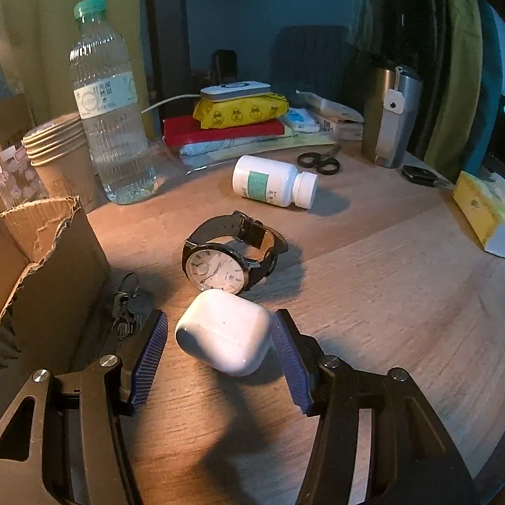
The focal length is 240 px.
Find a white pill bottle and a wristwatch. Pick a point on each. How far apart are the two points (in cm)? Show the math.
White pill bottle: pixel (274, 182), depth ~ 20.7 cm
Wristwatch: pixel (231, 261), depth ~ 14.0 cm
Difference in the image plane ~ 7.9 cm
Depth difference = 20.7 - 14.0 = 6.7 cm
Total distance = sqrt(difference in the image plane**2 + depth difference**2) = sqrt(7.9**2 + 6.7**2) = 10.4 cm
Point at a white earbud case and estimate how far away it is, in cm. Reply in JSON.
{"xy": [223, 332], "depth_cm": 11.9}
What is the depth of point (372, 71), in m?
0.216
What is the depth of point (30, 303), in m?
0.091
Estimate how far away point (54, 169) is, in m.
0.197
